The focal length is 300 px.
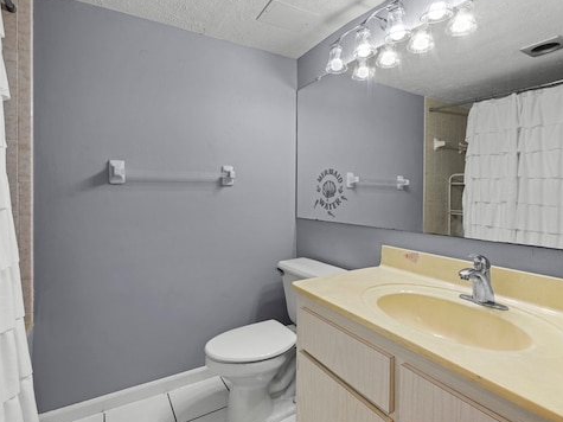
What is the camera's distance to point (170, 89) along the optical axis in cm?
176

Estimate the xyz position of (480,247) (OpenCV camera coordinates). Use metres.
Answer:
(0.78, 0.14, 1.16)

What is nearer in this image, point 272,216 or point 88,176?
point 88,176

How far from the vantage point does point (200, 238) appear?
190 cm

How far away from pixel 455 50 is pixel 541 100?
405 millimetres

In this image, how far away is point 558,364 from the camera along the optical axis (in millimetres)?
655

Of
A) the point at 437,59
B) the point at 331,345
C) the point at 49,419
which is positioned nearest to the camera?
the point at 331,345

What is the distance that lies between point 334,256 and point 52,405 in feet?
5.48

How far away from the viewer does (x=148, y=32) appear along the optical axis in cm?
170

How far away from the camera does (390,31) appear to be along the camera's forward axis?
1344 millimetres

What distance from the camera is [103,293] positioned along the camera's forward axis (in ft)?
5.51

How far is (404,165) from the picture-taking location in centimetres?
146

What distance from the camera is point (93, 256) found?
1642 millimetres

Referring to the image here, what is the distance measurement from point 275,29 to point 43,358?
216cm

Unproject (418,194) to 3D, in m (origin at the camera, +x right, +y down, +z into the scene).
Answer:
(0.64, -0.08, 1.38)

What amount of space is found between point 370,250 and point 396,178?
0.43 meters

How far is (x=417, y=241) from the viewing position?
4.59ft

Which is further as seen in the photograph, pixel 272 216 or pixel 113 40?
pixel 272 216

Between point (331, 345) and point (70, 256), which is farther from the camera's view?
point (70, 256)

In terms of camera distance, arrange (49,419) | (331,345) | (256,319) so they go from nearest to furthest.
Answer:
(331,345) < (49,419) < (256,319)

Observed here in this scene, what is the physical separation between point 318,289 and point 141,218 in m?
1.15

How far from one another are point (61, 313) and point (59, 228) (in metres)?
0.43

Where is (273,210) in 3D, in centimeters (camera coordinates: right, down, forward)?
(-5, -1, 212)
